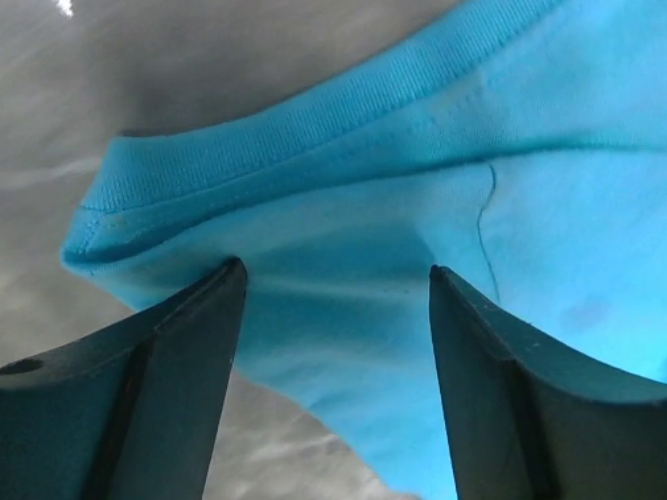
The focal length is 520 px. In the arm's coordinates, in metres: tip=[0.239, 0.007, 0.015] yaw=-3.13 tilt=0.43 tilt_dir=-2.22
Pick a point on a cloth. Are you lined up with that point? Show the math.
Cloth: at (564, 144)
Going straight down, the gripper lands at: (328, 263)
Offset right in the picture ≈ 0.071 m
Offset up in the picture ≈ 0.031 m
Picture right, in the arm's axes = (cos(yaw), sin(yaw)) = (cos(-3.13), sin(-3.13)) = (-1.000, -0.012)
Picture up, in the arm's axes = (-sin(yaw), cos(yaw)) = (0.012, -1.000)
Move = offset right × picture right + offset up × picture up = 0.071 × (-1.000, -0.012) + 0.031 × (0.012, -1.000) = (-0.071, -0.032) m
New position = tip + move = (0.239, 0.007) + (-0.071, -0.032) = (0.168, -0.025) m
Length of the move = √((-0.071)² + (-0.032)²) = 0.078 m
Lined up (within 0.02 m)? 0.078 ≥ 0.02, so no
